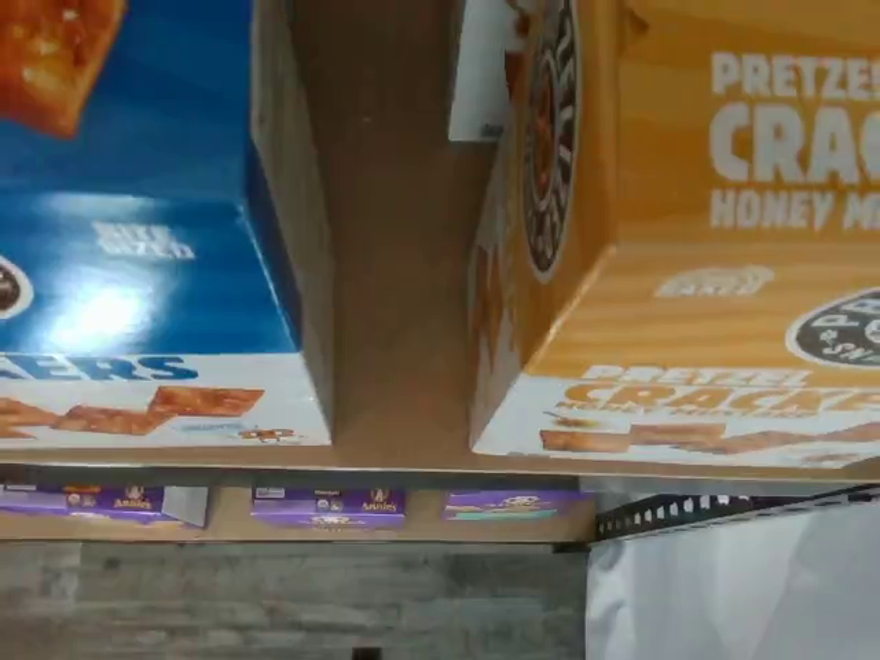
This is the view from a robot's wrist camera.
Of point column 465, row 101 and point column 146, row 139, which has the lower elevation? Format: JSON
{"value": "point column 465, row 101"}

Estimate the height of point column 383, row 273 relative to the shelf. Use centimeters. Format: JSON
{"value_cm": 0.0}

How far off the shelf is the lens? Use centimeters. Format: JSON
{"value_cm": 31.3}

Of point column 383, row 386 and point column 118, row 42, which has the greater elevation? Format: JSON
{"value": "point column 118, row 42"}

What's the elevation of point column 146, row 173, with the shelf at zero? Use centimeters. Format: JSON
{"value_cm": 21.2}

